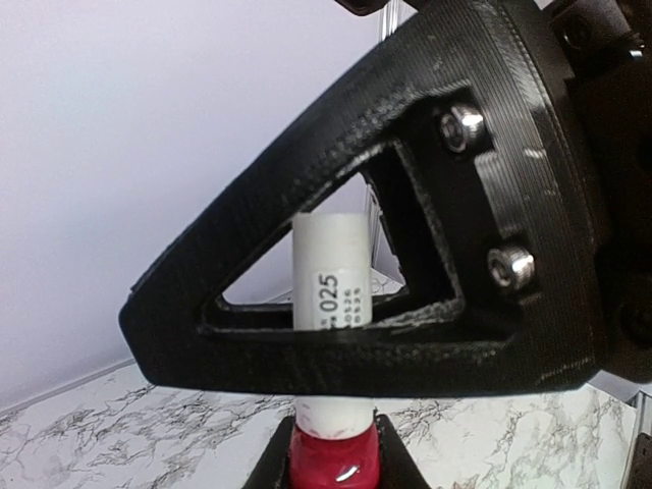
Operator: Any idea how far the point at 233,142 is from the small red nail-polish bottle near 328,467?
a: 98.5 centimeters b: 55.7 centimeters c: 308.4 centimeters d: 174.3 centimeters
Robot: b
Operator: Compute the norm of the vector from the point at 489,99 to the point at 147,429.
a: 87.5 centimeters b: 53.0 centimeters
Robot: b
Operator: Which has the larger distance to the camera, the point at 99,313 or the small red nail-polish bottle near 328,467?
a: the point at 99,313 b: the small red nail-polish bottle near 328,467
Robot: a
